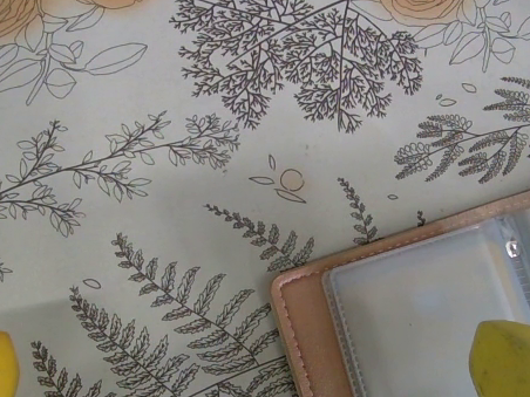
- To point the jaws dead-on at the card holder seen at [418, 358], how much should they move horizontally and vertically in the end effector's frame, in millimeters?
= right by 53 / down by 35
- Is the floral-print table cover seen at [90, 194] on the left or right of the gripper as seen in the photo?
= left
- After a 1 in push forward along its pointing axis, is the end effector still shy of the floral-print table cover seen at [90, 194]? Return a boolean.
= True
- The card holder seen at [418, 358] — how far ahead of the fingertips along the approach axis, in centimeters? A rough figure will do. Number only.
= 3
